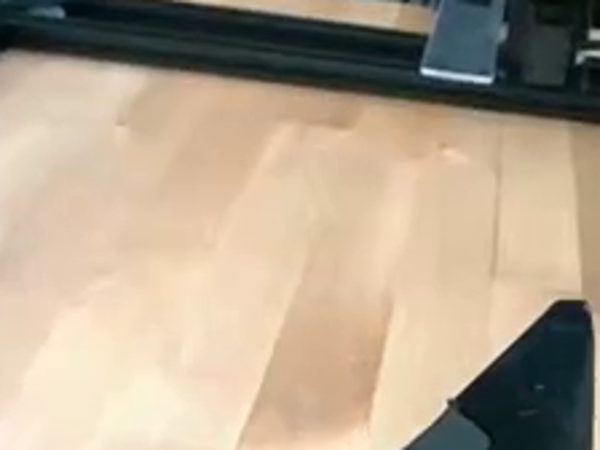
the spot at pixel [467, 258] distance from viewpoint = 45 cm
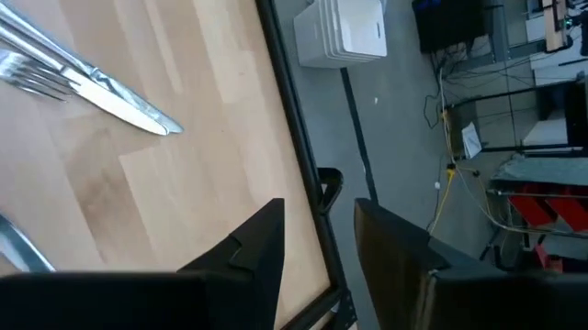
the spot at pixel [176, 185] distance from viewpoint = 35 cm
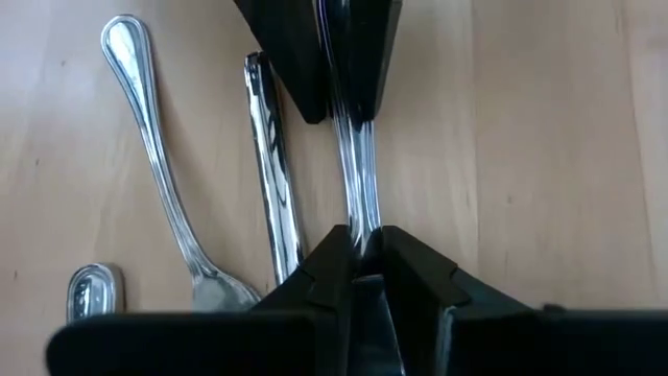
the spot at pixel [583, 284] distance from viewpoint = 9 cm
